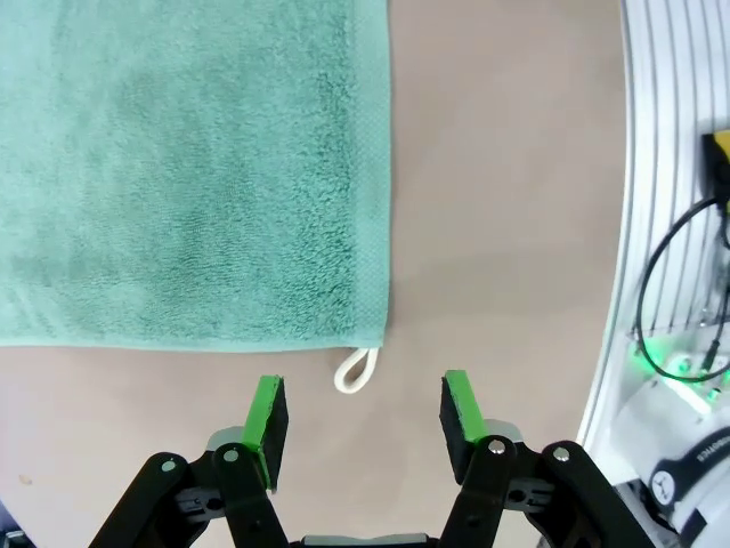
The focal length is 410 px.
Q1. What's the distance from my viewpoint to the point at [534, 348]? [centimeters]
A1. ~22.2 centimeters

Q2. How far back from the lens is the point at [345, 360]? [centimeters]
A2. ~22.3 centimeters

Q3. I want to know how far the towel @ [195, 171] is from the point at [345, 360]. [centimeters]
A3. ~12.5 centimeters

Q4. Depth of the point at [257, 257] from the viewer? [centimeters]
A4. ~20.1 centimeters

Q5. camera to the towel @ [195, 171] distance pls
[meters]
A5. ~0.185 meters

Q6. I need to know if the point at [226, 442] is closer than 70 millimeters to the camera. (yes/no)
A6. No

